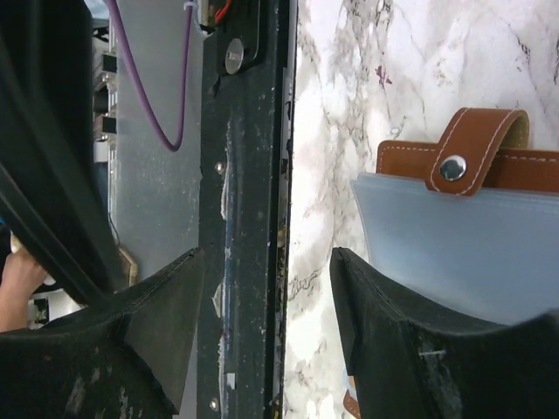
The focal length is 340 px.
From this vantage point, how far off is the spot at column 330, row 52? (Unit: metres) Answer in a sentence.
=> The depth at the spot at column 330, row 52 is 0.220 metres.
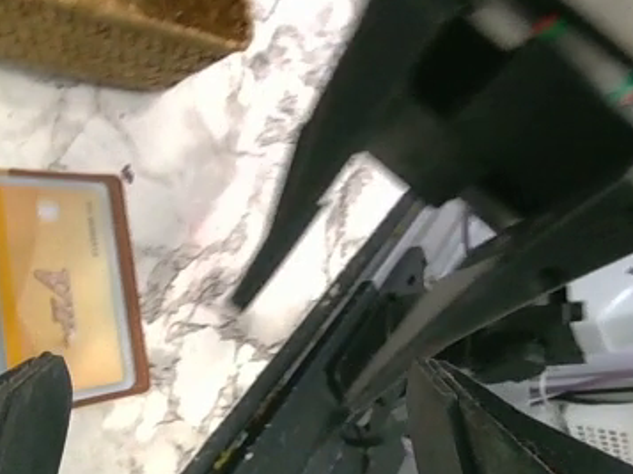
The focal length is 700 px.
From this vantage point, how far off is the spot at column 442, row 0? (Unit: metres) Answer in a sentence.
=> The depth at the spot at column 442, row 0 is 0.173 metres.
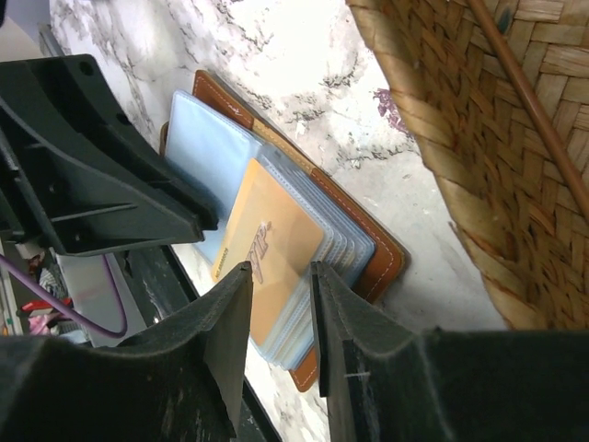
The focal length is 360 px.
From this vantage point, how far off is the spot at column 216, row 373? (Unit: metres) Answer in a sentence.
=> The depth at the spot at column 216, row 373 is 0.085 metres.
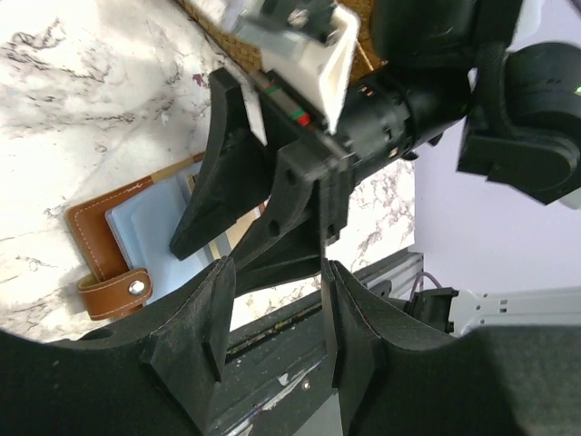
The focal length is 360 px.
From this vantage point, how far off is the spot at column 122, row 162? (Unit: metres) Answer in a sentence.
=> The depth at the spot at column 122, row 162 is 0.224 metres.
